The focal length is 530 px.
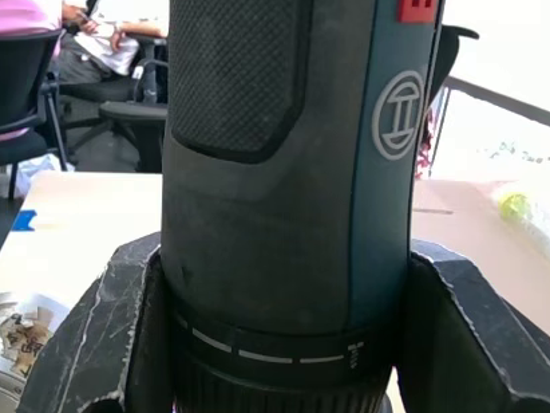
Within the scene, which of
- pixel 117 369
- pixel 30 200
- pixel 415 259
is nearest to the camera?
pixel 117 369

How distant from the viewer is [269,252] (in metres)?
0.066

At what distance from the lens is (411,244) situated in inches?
3.34

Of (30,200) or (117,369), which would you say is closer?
(117,369)

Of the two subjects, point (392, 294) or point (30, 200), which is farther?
point (30, 200)

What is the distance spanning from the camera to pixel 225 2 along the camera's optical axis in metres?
0.060

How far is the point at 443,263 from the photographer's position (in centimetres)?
7.7

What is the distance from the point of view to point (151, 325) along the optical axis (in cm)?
6.9

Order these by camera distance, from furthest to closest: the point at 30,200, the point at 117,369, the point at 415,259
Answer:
the point at 30,200
the point at 415,259
the point at 117,369

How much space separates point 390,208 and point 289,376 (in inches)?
1.04

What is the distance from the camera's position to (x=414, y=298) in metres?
0.079

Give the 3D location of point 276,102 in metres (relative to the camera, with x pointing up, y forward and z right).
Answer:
(0.012, 0.061, 0.000)

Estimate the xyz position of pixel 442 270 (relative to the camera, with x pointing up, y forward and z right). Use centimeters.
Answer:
(-0.9, 7.5, 2.3)

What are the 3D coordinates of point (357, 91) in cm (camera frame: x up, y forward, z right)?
(1.3, 6.1, 1.0)

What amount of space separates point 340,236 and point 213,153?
0.019m

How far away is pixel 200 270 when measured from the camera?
0.234 feet

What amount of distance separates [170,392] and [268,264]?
3.0 cm

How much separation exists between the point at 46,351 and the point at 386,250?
0.045 metres

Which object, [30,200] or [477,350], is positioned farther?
[30,200]

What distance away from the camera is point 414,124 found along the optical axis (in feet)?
0.220

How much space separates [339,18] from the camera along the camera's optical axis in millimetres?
58

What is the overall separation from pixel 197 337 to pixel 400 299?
0.030 meters

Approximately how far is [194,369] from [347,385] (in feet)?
0.073
